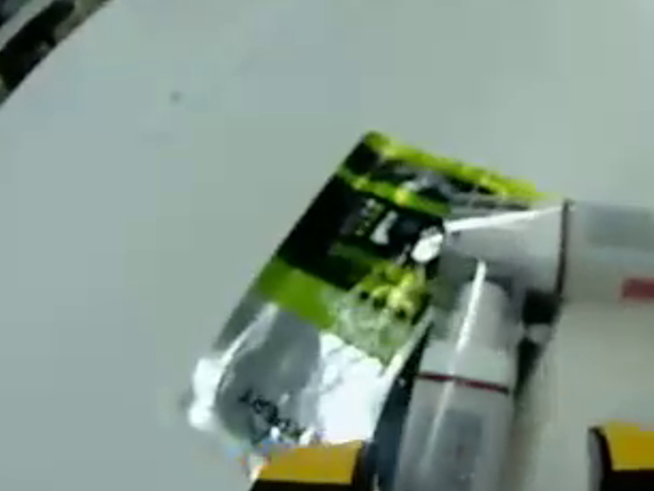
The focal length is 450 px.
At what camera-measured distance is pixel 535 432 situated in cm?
12.9

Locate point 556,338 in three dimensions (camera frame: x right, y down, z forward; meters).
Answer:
(0.078, 0.034, 0.143)

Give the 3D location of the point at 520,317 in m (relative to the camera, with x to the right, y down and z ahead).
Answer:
(0.064, 0.025, 0.142)

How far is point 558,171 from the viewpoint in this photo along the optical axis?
18.0 centimetres

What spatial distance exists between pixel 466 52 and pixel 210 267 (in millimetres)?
191

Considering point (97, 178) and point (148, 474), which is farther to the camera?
point (97, 178)

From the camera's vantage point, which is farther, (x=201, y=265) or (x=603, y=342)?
(x=201, y=265)

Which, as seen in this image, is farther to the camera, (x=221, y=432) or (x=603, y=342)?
(x=221, y=432)

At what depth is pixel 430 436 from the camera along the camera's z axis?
0.377 ft

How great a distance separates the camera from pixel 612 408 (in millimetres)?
122

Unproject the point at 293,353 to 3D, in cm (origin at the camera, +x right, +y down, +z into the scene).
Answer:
(-1.4, 4.1, 17.5)

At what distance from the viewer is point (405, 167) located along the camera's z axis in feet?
0.682

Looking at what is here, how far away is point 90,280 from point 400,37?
0.253 m

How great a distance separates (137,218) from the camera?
27.1cm

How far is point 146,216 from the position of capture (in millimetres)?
268

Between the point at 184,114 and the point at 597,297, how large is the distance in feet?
0.968

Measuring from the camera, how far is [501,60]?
0.774 feet

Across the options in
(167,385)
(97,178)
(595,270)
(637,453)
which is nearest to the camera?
(637,453)

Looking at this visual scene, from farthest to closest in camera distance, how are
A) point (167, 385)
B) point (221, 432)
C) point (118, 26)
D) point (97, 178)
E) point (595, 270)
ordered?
1. point (118, 26)
2. point (97, 178)
3. point (167, 385)
4. point (221, 432)
5. point (595, 270)

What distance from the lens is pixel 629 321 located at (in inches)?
5.27

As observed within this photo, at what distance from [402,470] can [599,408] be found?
0.228 feet

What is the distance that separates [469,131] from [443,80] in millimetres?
48

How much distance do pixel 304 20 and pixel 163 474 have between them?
330 mm
